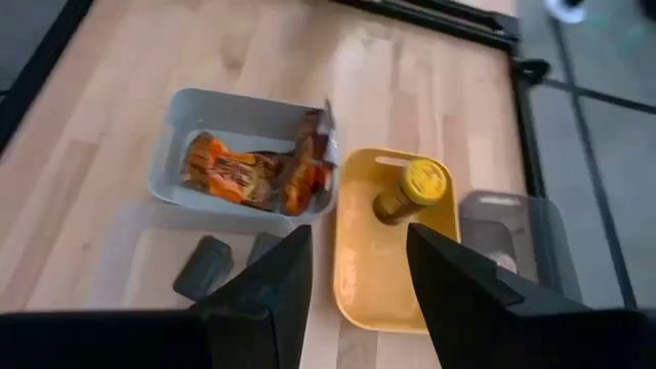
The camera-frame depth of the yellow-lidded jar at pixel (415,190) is 36.0 cm.
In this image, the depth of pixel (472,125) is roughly 56.2 cm.
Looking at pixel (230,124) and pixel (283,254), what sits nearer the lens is pixel (283,254).
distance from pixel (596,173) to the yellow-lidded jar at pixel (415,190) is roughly 203.0 cm
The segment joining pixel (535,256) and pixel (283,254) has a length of 52.6 cm.
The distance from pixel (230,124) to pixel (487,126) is 42.4 cm.
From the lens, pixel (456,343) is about 7.5 cm away.
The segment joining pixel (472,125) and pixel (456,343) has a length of 55.0 cm.
